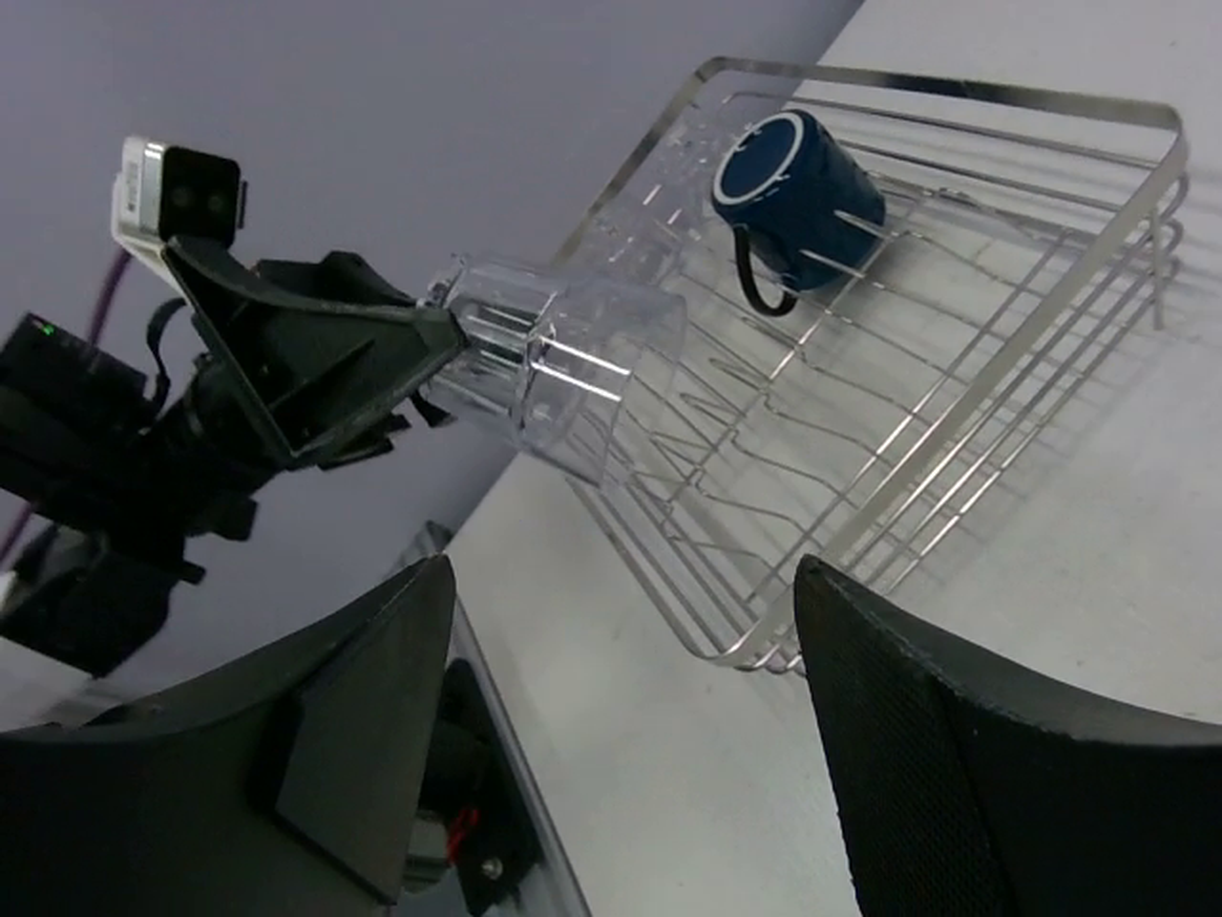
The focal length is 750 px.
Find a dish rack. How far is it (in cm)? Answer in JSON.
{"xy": [837, 430], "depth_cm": 48.4}
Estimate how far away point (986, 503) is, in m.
0.395
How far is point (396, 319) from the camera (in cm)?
27.5
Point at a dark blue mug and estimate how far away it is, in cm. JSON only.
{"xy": [787, 176], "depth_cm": 45.0}
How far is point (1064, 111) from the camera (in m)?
0.346
